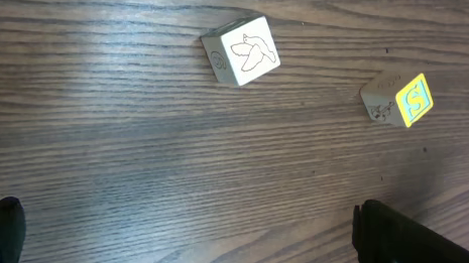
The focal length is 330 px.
**Question:** Which side of the white block near [238, 44] is the midpoint between the pale block near [397, 98] and the white block near [238, 44], left or right?
**Answer:** right

**Question:** If the gripper was sweeping leftward in the camera view to line up with the pale block near [397, 98] and stopped now, which describes its error, stopped short or overshot?
**Answer:** overshot

**Question:** Tearing strips off a print of this image starting at its bottom, which of the pale block near [397, 98] or the white block near [238, 44] is torn away first?
**Answer:** the pale block

**Question:** Working up from the photo's lower edge, would the white block near [238, 44] be met later than the pale block near [397, 98]?
**Answer:** yes

